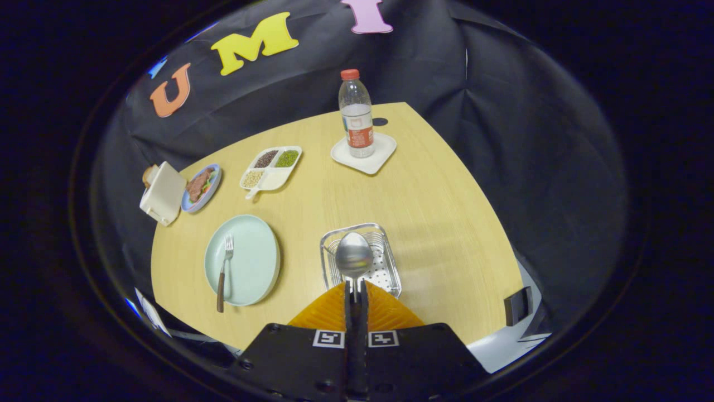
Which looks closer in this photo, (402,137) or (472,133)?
(402,137)

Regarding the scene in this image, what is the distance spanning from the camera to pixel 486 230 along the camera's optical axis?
10.74 inches

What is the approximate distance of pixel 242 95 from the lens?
490mm

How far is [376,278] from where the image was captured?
0.803ft

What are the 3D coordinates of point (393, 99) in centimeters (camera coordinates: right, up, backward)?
(14.6, 56.1, -68.4)

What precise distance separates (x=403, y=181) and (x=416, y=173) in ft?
0.128

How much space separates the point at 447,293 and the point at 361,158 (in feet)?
1.171

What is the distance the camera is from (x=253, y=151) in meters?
0.510

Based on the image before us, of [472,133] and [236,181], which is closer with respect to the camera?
[236,181]

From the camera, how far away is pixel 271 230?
0.291 m

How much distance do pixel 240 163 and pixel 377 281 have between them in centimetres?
56.7

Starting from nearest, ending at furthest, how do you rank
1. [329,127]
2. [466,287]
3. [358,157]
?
[466,287], [358,157], [329,127]

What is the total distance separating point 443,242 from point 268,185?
394 mm

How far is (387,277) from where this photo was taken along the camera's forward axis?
0.803ft

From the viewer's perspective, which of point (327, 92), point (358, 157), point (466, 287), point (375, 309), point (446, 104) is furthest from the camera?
point (446, 104)

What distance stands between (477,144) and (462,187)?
0.616m

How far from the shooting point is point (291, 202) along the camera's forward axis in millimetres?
356

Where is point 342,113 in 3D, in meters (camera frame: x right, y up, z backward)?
(-0.038, 0.211, -0.312)

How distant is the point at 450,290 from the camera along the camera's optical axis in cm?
22.0

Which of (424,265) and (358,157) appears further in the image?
(358,157)

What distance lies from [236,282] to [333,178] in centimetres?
32.6

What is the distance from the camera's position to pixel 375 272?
0.251 metres

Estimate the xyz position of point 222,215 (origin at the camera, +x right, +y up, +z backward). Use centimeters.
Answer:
(-35.5, -3.0, -35.4)
